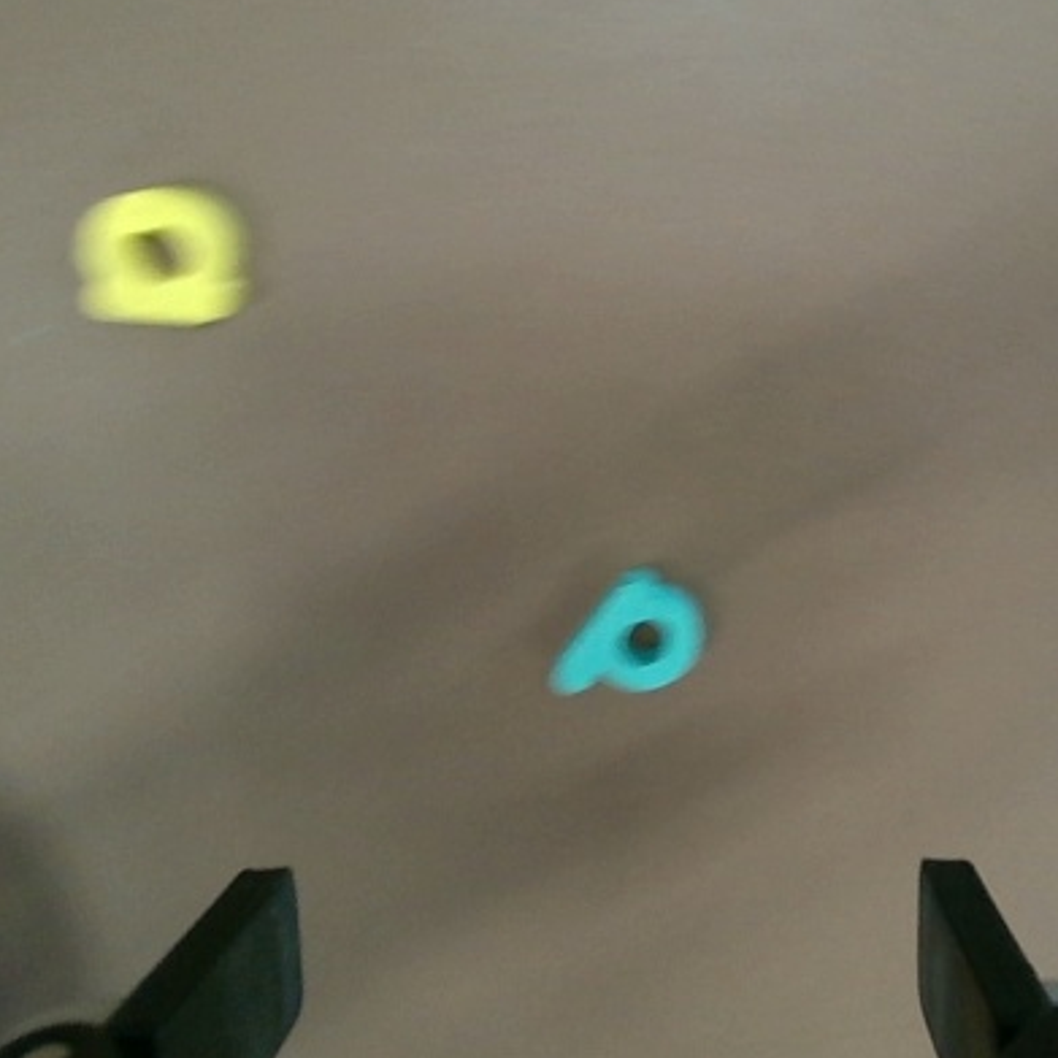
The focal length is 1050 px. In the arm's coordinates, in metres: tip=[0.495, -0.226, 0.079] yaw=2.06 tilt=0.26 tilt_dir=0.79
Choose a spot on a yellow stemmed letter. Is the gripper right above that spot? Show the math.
Yellow stemmed letter: at (163, 255)
Spot straight below the gripper: (605, 648)
Gap right in the image ≈ -0.084 m
Gap up in the image ≈ 0.090 m
Image right, in the arm's axes = (cos(yaw), sin(yaw)) = (cos(2.06), sin(2.06)) = (-0.470, 0.883)
Image up, in the arm's axes = (-sin(yaw), cos(yaw)) = (-0.883, -0.470)
Move = gap right × image right + gap up × image up = -0.084 × (-0.470, 0.883) + 0.090 × (-0.883, -0.470) = (-0.040, -0.116) m
Goal = tip + move = (0.495, -0.226) + (-0.040, -0.116) = (0.455, -0.342) m
Distance to move = √((-0.040)² + (-0.116)²) = 0.123 m
Lined up (within 0.02 m)? 0.123 ≥ 0.02, so no
